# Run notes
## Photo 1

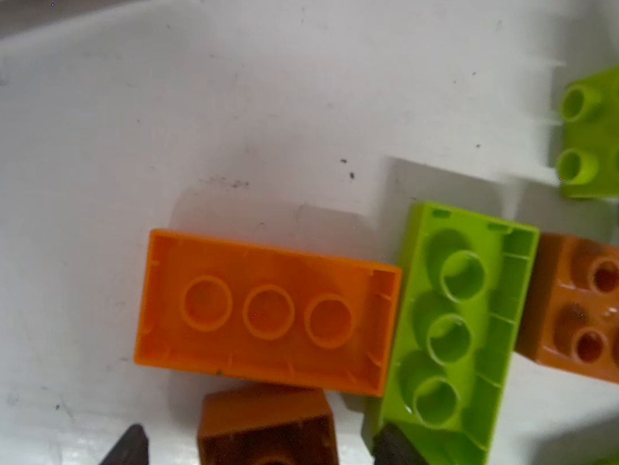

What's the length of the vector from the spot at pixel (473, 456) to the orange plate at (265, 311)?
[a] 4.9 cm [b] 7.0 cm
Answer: b
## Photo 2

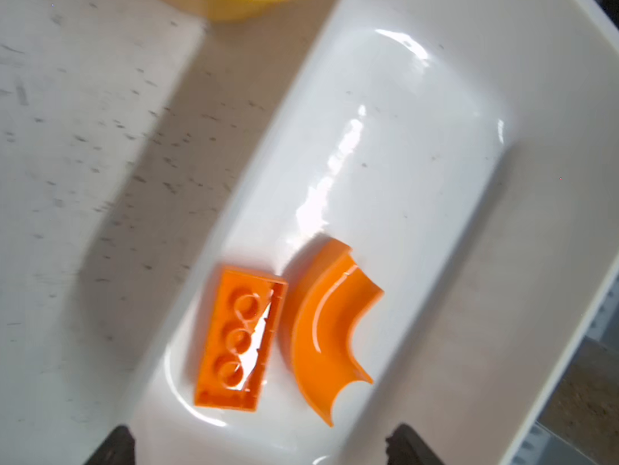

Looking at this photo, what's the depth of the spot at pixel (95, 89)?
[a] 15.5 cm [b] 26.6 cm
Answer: a
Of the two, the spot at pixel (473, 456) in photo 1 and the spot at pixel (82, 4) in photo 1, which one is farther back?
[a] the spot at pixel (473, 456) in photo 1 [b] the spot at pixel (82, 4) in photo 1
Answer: a
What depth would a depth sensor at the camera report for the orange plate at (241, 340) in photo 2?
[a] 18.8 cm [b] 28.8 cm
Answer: a
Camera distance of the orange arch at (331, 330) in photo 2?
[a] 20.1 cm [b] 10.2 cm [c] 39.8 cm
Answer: a
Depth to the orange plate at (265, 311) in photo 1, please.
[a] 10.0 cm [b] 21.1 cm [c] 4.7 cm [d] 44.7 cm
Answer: a
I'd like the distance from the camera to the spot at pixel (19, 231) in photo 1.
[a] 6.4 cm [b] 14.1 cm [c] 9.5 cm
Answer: c
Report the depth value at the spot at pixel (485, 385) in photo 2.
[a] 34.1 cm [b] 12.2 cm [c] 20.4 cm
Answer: c
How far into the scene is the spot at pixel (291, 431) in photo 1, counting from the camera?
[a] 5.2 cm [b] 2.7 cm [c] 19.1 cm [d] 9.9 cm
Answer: d
